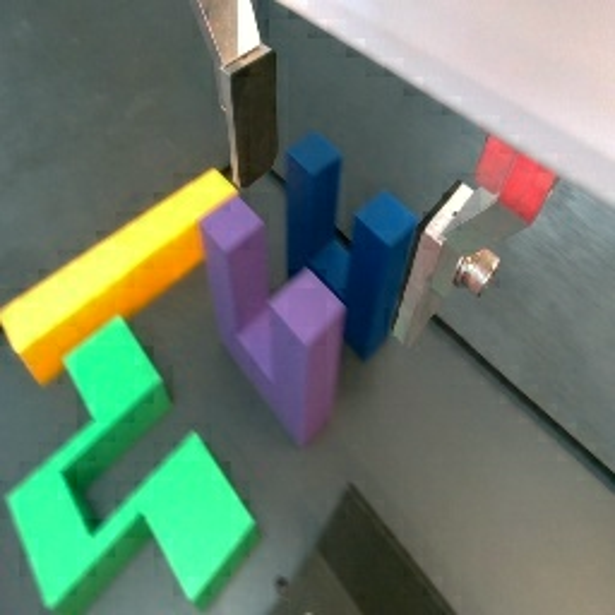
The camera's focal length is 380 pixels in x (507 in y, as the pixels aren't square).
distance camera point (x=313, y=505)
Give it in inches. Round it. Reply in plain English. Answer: Seen from the camera, point (x=313, y=505) lies at a depth of 10 inches.
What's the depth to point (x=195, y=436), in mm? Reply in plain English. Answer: Relative to the camera, point (x=195, y=436) sits at a depth of 245 millimetres.
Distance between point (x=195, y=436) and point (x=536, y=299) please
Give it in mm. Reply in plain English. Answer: The distance separating point (x=195, y=436) and point (x=536, y=299) is roughly 264 millimetres.
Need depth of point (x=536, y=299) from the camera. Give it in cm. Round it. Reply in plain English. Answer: The depth of point (x=536, y=299) is 29 centimetres.
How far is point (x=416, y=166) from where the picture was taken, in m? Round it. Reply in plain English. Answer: From the viewpoint of this photo, point (x=416, y=166) is 0.34 metres away.
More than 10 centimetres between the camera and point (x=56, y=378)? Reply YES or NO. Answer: YES
